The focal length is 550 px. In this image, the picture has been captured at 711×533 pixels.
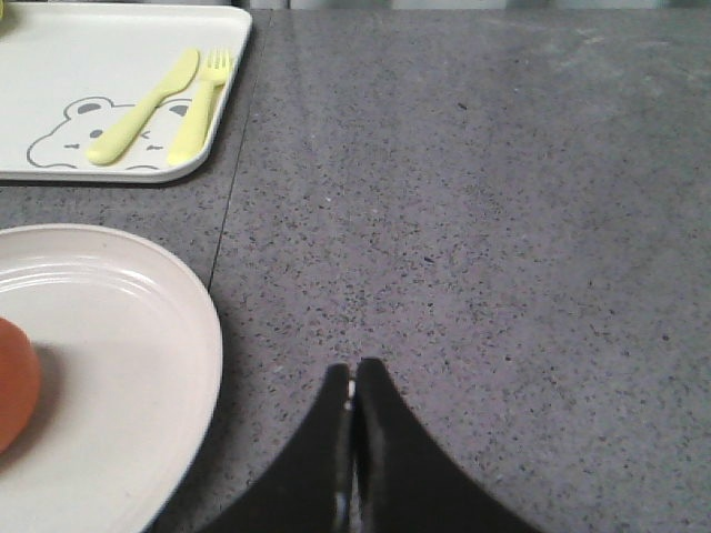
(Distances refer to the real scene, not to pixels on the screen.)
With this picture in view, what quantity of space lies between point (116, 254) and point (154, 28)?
0.317 metres

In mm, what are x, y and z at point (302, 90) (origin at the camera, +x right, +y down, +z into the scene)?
(-41, -134, 452)

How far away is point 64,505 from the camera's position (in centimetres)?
22.1

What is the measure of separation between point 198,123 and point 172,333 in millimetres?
180

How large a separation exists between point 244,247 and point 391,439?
0.254 metres

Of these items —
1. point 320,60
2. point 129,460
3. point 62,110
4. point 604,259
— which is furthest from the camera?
point 320,60

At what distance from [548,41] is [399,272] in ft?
1.102

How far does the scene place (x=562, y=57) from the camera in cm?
49.8

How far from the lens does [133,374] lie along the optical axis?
262 millimetres

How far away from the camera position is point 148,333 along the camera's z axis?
27.6 centimetres

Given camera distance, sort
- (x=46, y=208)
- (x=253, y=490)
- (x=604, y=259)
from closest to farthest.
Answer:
(x=253, y=490), (x=604, y=259), (x=46, y=208)

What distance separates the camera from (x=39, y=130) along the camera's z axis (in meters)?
0.400

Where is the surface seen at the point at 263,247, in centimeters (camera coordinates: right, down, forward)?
(-5.2, -0.4, 32.5)

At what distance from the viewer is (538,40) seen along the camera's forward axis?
0.521 metres

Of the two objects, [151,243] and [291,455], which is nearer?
[291,455]

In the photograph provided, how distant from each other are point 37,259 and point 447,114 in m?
0.299

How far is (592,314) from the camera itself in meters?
0.291

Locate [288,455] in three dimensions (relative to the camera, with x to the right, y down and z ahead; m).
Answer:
(-0.009, 0.029, 0.079)

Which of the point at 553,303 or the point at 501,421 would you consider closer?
the point at 501,421

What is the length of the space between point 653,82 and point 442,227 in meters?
0.270

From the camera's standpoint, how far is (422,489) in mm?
69

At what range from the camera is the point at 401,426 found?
0.280ft
